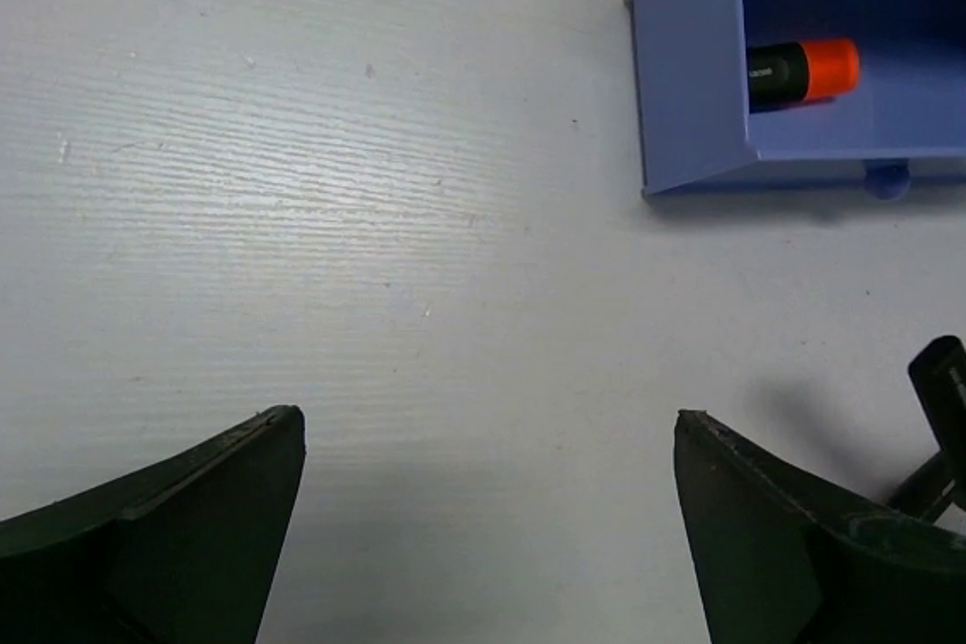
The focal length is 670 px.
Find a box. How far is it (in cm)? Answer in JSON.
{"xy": [953, 19], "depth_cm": 36.8}
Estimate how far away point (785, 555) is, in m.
0.088
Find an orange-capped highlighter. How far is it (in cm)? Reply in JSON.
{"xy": [810, 70], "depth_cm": 31.0}
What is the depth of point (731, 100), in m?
0.243
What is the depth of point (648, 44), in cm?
28.9
